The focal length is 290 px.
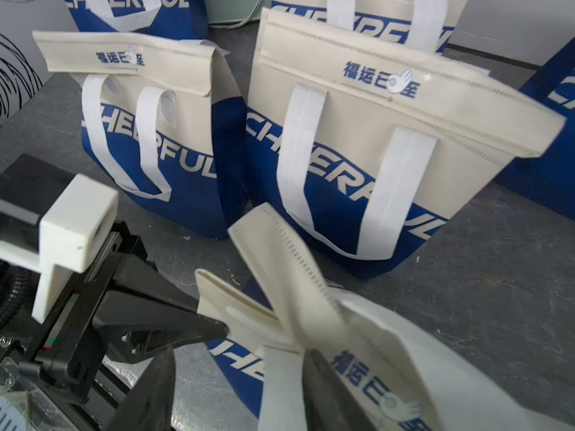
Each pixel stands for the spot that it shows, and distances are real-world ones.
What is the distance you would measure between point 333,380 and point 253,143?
0.839 feet

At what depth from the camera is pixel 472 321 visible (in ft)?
1.315

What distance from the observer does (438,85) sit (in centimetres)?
20.4

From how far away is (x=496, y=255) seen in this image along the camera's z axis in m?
0.431

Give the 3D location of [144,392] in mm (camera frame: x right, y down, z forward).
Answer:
(-37, 42, 71)

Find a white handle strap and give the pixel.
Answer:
(281, 393)

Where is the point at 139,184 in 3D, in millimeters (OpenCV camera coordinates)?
(-164, -32, 295)

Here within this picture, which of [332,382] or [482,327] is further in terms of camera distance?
[482,327]

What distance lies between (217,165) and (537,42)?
608 millimetres

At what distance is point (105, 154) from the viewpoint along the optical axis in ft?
0.856

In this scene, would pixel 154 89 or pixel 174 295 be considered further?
pixel 154 89

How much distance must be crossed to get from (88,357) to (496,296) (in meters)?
0.449

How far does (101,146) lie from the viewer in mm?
257

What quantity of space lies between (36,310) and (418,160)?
0.802 ft

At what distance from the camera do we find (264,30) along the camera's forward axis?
0.728 feet

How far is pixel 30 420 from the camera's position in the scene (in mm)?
324

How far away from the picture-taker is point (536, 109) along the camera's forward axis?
0.184 m

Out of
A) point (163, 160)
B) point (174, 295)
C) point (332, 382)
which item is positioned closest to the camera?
point (332, 382)
